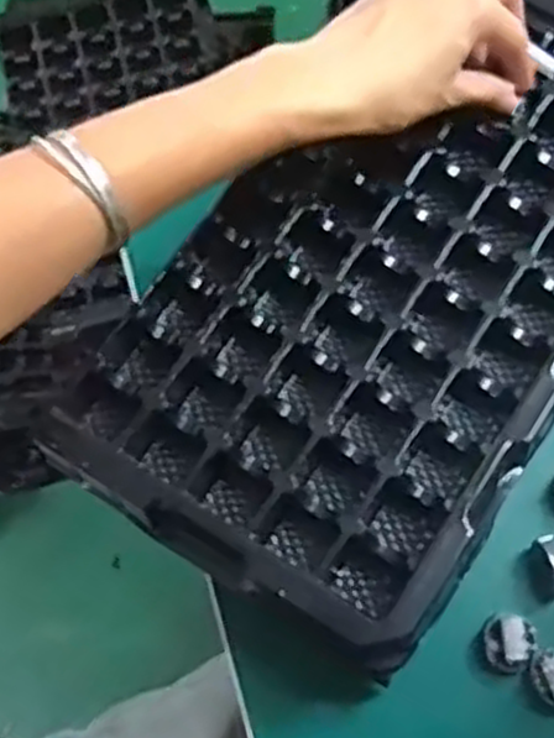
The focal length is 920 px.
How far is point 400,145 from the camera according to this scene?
49.7 cm

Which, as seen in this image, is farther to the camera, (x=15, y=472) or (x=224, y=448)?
(x=15, y=472)

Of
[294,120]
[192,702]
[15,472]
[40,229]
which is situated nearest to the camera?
[40,229]

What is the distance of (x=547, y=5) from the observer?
516 millimetres

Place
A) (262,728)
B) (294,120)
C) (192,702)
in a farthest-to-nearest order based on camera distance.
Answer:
(192,702) → (262,728) → (294,120)

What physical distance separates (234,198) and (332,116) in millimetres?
87

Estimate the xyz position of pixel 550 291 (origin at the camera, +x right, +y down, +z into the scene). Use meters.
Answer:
(0.138, -0.039, 0.456)

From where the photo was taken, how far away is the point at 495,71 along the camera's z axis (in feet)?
1.655

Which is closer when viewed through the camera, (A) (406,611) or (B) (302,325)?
(A) (406,611)

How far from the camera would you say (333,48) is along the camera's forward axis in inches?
16.57

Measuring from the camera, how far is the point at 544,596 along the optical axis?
456 mm

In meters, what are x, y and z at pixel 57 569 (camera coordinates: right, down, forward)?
(-0.285, 0.263, 1.211)

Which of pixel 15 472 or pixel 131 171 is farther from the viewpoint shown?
pixel 15 472

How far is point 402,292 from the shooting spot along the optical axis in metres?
0.462

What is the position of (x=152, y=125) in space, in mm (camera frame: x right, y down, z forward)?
(-51, -100, 394)

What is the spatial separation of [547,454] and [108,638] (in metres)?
0.852

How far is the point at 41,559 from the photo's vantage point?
1216 millimetres

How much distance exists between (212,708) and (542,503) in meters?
0.229

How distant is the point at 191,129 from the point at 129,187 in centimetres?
3.7

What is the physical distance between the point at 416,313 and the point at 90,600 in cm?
87.3

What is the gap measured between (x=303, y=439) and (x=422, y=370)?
0.068 meters

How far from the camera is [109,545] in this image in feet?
4.002

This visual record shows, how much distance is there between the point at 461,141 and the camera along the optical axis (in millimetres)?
495
